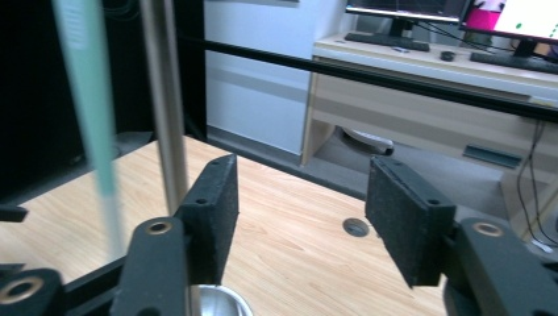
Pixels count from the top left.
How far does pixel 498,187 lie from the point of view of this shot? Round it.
Roughly 70 inches.
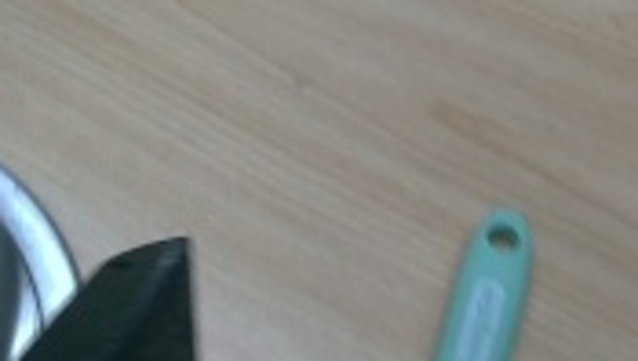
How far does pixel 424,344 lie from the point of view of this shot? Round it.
Roughly 7 inches.
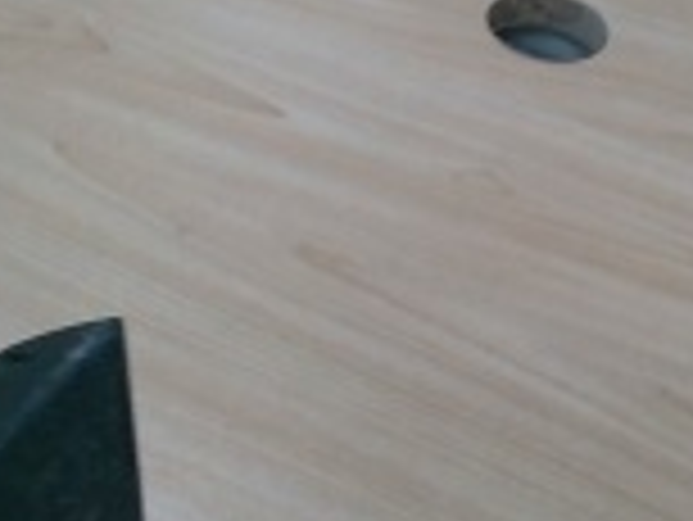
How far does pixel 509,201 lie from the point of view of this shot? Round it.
Roughly 13 inches.
